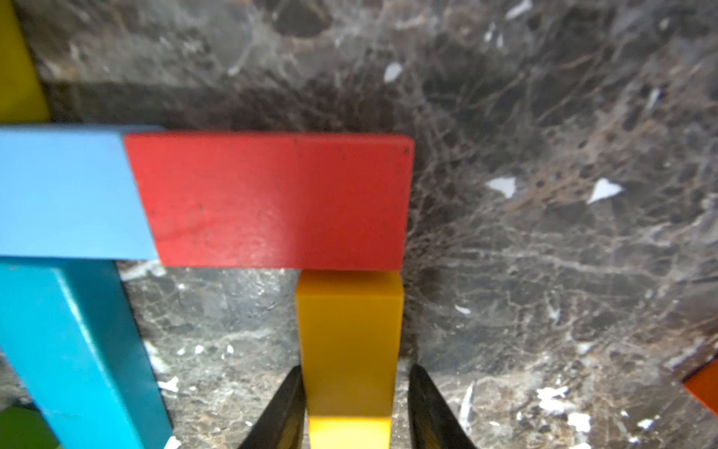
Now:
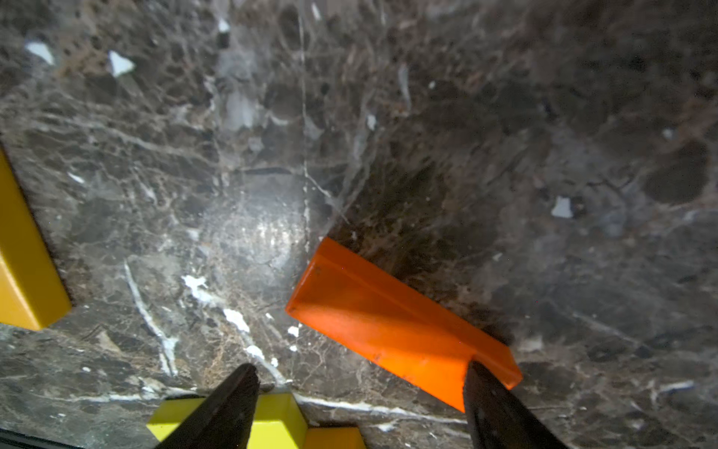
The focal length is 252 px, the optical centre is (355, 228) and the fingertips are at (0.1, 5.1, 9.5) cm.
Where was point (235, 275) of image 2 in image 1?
[609, 380]
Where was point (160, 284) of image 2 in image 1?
[504, 400]
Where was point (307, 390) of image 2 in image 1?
out of view
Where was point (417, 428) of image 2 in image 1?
out of view
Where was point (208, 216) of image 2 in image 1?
[614, 329]
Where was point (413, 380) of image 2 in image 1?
out of view
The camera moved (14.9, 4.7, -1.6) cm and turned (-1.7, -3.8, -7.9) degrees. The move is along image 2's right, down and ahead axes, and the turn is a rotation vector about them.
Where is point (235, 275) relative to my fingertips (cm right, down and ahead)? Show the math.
Same point in image 1: (609, 380)
Lens distortion: small
With the camera's turn undone = (609, 380) rotated by (1.7, 3.8, 7.9) degrees = (615, 416)
Parallax in x = 615 - 235 = 380 px
Pixels from centre = 615 - 355 = 260 px
Depth = (focal length * move right - pixels from centre * move ahead) / parallax = (252 * 14.9 - 260 * (-1.6)) / 380 = (3754.8 - (-416)) / 380 = 4170.8 / 380 = 11.0 cm
Right of the camera ≈ -5.3 cm
Down from the camera ≈ 1.9 cm
Offset = (right, down, depth) - fingertips = (-5.3, 1.9, 11.0) - (0.1, 5.1, 9.5) = (-5.4, -3.2, 1.5) cm
Between the fingers? no
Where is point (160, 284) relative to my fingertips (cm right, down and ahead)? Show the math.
Same point in image 1: (504, 400)
Lens distortion: small
With the camera's turn undone = (504, 400) rotated by (1.7, 3.8, 7.9) degrees = (498, 416)
Parallax in x = 498 - 160 = 338 px
Pixels from centre = 498 - 355 = 143 px
Depth = (focal length * move right - pixels from centre * move ahead) / parallax = (252 * 14.9 - 143 * (-1.6)) / 338 = (3754.8 - (-228.8)) / 338 = 3983.6 / 338 = 11.8 cm
Right of the camera ≈ -9.2 cm
Down from the camera ≈ 2.4 cm
Offset = (right, down, depth) - fingertips = (-9.2, 2.4, 11.8) - (0.1, 5.1, 9.5) = (-9.3, -2.7, 2.3) cm
Between the fingers? no
